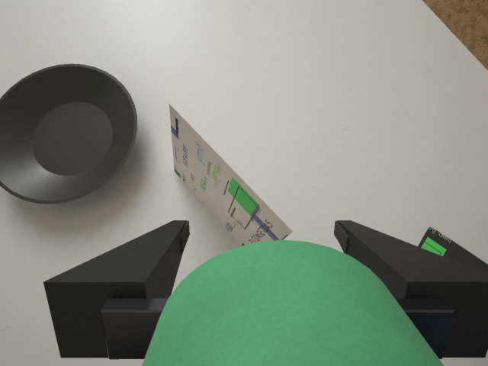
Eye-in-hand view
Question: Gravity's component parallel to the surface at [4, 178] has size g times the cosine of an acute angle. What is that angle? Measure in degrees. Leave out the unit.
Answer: 54

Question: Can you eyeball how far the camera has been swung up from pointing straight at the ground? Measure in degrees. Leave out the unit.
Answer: 15

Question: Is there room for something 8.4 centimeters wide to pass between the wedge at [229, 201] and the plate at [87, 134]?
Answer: no

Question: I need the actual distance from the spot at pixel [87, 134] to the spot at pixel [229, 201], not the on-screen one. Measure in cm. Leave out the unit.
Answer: 17.6

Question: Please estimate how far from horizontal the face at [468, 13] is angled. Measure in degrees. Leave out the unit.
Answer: 90

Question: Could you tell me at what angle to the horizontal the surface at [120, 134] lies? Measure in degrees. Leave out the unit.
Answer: 34

